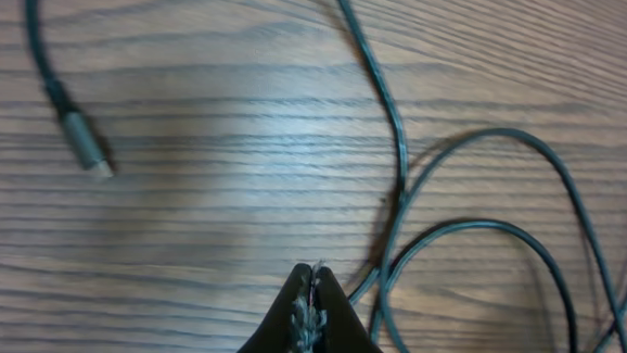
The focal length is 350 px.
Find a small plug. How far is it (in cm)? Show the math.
Pixel: (85, 146)
Endpoints: (66, 113), (104, 178)
Size in pixels = sqrt((104 - 66)^2 + (178 - 113)^2) = 75 px
True size ≈ 2.9 cm
Depth = focal length * true size / size in pixels = 350 * 2.9 / 75 = 13.5 cm
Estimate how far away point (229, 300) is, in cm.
15.9
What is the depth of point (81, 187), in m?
0.143
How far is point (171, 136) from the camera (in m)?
0.152
